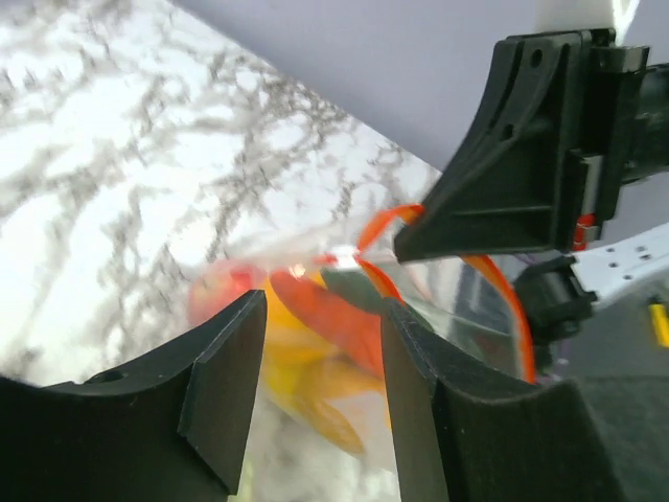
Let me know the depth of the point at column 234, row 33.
71.4 cm.
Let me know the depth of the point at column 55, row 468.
4.6 cm.
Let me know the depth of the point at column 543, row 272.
47.0 cm.
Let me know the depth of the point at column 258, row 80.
66.3 cm.
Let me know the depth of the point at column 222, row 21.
70.4 cm.
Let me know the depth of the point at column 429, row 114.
70.7 cm.
